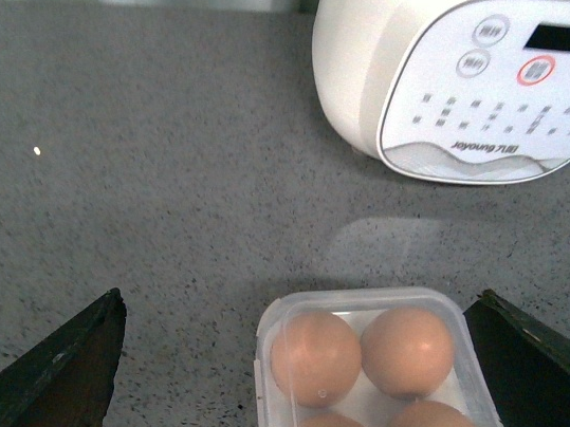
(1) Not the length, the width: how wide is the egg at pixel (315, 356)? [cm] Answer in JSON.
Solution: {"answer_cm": 4}
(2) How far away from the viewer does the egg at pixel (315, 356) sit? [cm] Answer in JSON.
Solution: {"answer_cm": 18}
